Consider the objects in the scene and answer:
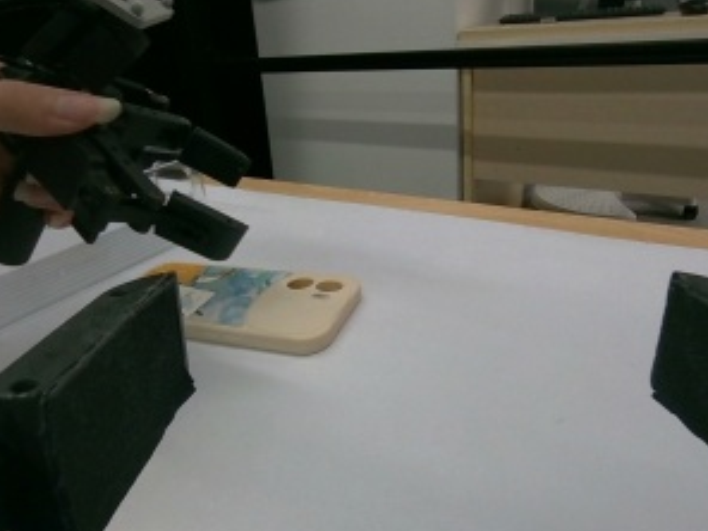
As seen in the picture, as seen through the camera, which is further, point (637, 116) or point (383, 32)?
point (383, 32)

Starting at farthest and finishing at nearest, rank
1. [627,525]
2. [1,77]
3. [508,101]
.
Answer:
[508,101] > [1,77] > [627,525]

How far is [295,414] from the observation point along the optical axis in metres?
0.254

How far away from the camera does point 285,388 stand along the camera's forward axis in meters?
0.274

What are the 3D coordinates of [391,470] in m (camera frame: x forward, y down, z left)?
(0.218, 0.086, -0.016)

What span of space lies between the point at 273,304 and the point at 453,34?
4.228ft

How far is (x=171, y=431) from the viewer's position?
0.253 m

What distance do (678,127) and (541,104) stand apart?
33.6cm

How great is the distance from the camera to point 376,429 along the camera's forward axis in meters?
0.239

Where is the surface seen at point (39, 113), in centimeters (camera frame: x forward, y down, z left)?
(22.6, -6.5, 13.5)

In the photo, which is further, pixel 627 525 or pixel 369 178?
pixel 369 178

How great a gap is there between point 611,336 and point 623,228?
0.215 metres

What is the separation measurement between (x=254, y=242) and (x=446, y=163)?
3.943 feet

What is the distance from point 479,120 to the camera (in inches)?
58.92

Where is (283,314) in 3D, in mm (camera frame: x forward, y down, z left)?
(319, 30, 42)

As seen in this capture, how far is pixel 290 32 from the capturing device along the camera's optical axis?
1.677m

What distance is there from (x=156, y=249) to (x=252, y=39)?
1.291m

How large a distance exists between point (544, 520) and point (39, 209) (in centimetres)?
28.8

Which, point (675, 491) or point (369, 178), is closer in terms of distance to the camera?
point (675, 491)

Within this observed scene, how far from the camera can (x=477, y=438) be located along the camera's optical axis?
0.747 feet

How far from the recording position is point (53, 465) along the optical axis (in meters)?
0.063

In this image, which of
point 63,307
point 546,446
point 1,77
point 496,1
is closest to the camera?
point 546,446

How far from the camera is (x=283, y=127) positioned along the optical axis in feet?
6.073
